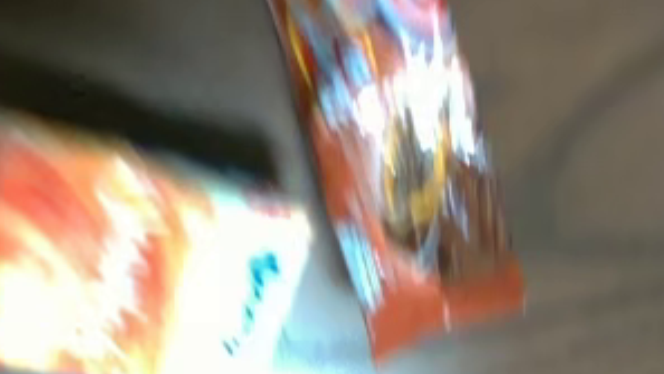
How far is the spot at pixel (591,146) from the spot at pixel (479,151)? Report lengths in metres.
Approx. 0.048 metres.

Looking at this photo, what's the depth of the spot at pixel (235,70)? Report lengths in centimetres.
Approx. 18.2 centimetres.

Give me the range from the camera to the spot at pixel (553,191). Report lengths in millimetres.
Approx. 214 millimetres.

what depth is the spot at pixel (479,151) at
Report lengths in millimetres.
Approx. 186 millimetres.

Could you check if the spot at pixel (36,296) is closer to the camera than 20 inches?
Yes.

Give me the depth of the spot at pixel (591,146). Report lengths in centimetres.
Approx. 21.5 centimetres.

